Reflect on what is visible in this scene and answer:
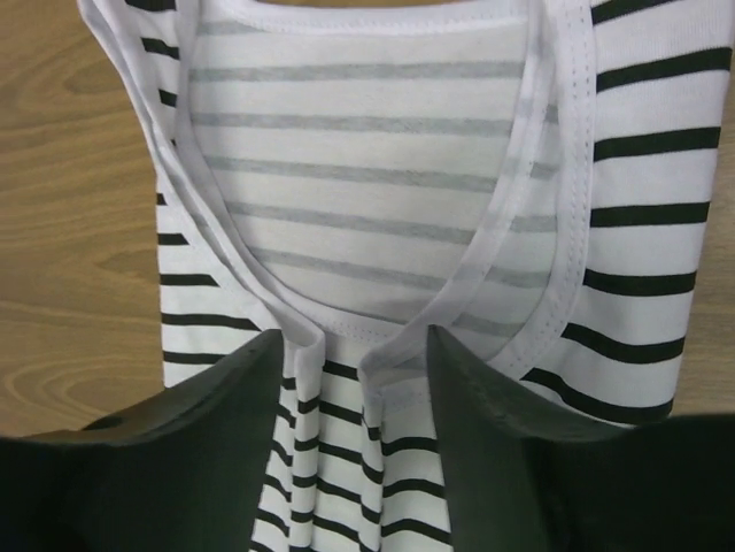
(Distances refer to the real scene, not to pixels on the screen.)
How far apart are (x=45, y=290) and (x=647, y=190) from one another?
0.993ft

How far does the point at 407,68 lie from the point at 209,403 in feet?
0.423

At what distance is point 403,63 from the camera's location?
0.159m

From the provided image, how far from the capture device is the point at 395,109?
0.161 meters

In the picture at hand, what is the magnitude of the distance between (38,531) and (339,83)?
0.524 feet

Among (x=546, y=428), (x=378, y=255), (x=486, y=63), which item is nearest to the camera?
(x=546, y=428)

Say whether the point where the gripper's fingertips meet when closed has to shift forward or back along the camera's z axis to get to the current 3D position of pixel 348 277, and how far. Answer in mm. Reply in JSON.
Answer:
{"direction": "forward", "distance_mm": 28}

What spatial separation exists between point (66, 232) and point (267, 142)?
0.145m

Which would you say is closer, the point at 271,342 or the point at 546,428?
the point at 546,428

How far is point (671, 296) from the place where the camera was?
0.122 meters

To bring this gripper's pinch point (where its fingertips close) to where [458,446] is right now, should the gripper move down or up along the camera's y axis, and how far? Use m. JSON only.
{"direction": "down", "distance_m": 0.019}

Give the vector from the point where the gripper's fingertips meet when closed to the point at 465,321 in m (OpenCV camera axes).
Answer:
(0.038, -0.005, 0.007)

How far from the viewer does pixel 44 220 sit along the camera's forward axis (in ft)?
0.837

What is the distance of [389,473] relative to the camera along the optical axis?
181mm

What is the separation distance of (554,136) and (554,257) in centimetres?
3.6

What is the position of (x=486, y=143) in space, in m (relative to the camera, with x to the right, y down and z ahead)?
(0.038, -0.045, 0.149)

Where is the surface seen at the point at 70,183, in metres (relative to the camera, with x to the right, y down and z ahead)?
(-0.161, -0.051, 0.242)

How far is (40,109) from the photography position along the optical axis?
0.243 metres

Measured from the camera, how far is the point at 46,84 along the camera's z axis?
239mm

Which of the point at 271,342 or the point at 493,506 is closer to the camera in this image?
the point at 493,506

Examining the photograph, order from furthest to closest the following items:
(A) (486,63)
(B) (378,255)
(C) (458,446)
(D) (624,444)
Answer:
(B) (378,255)
(A) (486,63)
(C) (458,446)
(D) (624,444)

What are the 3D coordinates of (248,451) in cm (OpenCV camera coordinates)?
(-2.9, 4.1, 10.8)

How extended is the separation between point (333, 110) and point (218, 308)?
0.098 m

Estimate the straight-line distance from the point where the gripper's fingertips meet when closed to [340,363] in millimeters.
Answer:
39

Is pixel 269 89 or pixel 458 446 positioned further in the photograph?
pixel 269 89

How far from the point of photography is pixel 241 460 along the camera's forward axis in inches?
4.07

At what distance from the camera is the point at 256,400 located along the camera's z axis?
117mm
